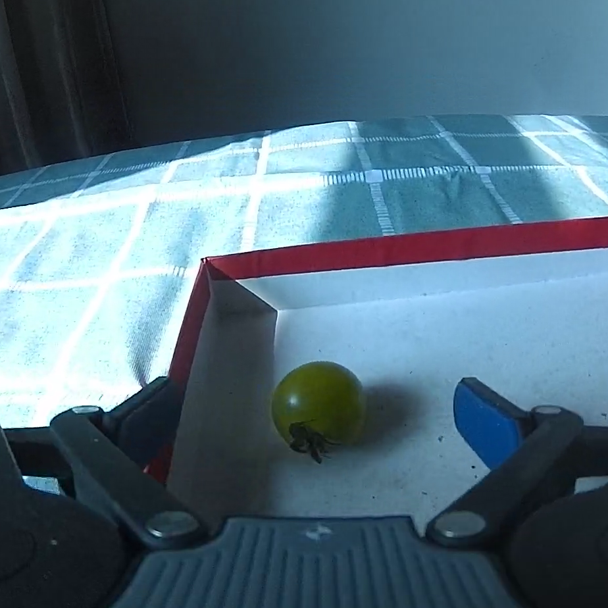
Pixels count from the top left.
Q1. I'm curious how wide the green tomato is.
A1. ~1.3 in.

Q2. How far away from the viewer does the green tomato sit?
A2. ~6.4 in.

